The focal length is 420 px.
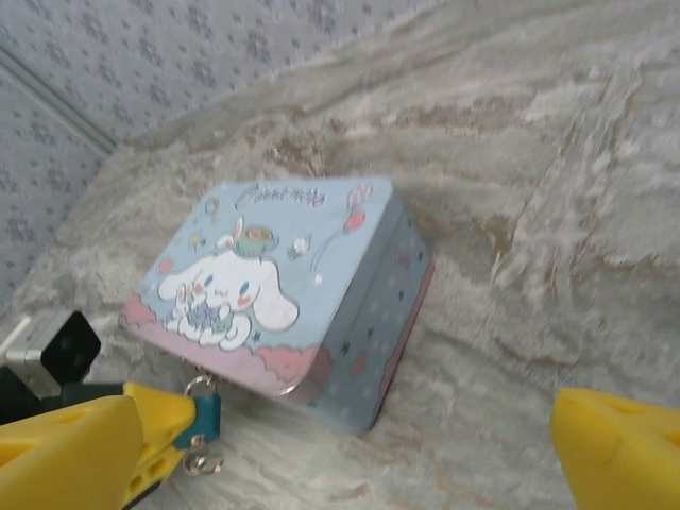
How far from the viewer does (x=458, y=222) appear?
0.930 ft

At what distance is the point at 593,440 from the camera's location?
81mm

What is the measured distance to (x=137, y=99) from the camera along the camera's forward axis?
2.285 ft

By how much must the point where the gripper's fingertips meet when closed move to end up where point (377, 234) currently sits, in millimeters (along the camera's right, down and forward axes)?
(17, -46, 120)

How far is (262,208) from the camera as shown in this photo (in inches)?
10.71

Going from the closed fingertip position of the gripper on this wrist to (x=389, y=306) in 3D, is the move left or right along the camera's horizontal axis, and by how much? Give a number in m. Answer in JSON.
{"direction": "right", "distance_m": 0.025}

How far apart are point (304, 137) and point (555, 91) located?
0.812 feet

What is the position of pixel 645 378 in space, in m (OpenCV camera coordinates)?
(0.135, 0.055, 0.183)

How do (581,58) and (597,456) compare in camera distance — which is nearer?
(597,456)

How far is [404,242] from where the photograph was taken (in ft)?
0.776

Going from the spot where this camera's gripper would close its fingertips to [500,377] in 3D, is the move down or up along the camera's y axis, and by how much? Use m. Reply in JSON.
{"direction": "down", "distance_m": 0.028}

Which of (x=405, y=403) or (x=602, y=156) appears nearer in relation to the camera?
(x=405, y=403)

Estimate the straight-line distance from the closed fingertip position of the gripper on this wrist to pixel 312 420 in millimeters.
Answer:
174

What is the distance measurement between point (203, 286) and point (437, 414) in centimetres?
15.5

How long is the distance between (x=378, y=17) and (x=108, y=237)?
1.496ft

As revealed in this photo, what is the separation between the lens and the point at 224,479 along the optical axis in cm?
26.1

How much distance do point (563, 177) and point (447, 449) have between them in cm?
18.0

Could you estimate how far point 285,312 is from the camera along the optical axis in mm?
209

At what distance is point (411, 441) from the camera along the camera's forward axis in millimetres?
218

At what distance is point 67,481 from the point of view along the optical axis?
7.2cm

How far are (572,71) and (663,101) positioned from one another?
73 mm

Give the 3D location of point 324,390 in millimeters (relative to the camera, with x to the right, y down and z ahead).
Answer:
(-8, 64, 194)

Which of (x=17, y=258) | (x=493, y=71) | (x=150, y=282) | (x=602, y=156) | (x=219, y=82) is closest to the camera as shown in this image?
(x=602, y=156)

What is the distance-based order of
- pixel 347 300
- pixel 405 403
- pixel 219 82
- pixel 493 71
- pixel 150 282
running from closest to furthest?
pixel 347 300
pixel 405 403
pixel 150 282
pixel 493 71
pixel 219 82

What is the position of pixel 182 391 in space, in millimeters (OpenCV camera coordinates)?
(-126, 108, 325)

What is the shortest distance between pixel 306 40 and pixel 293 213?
387 millimetres

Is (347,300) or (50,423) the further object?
(347,300)
